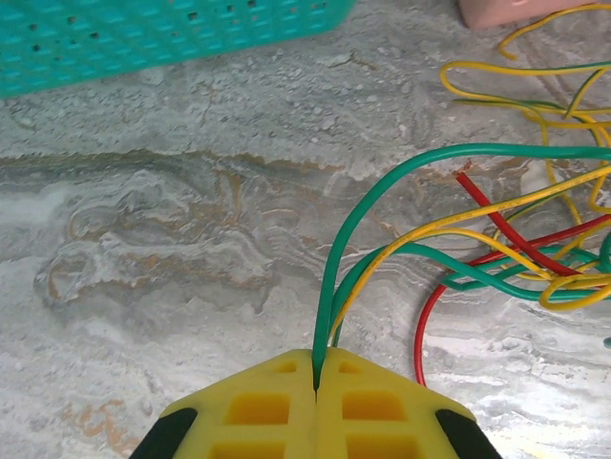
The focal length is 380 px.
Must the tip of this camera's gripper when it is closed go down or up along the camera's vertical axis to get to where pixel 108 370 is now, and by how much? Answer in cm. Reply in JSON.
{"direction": "down", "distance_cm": 2.5}

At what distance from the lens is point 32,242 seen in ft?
0.540

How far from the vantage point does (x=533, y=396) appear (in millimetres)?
155

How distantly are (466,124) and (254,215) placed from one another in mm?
101

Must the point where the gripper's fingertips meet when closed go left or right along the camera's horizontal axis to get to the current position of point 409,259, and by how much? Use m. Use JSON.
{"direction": "right", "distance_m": 0.041}

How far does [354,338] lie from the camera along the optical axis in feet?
0.519

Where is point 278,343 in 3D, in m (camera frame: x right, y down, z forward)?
(-0.014, 0.048, 0.159)

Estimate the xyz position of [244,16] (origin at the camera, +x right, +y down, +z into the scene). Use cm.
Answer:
(-2.3, -7.5, 13.0)

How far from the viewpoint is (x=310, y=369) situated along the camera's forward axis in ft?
0.255

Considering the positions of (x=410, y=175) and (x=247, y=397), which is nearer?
(x=247, y=397)

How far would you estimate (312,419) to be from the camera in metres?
0.060

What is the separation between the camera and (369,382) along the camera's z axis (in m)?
0.073

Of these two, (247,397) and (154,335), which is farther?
(154,335)

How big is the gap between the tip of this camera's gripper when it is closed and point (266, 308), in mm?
70

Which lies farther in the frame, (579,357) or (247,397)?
(579,357)

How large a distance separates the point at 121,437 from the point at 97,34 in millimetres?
157

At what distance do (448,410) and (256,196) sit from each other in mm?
120

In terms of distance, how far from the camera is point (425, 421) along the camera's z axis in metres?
0.060

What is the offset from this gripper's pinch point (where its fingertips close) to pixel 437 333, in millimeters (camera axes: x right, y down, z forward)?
(52, 8, 65)

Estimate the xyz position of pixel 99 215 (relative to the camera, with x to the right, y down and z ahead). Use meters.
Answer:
(-0.093, -0.006, 0.165)

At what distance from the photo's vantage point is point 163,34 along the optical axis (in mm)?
131

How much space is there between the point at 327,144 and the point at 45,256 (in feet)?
0.440

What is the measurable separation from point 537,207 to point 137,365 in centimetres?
18.4

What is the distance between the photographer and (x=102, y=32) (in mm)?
121
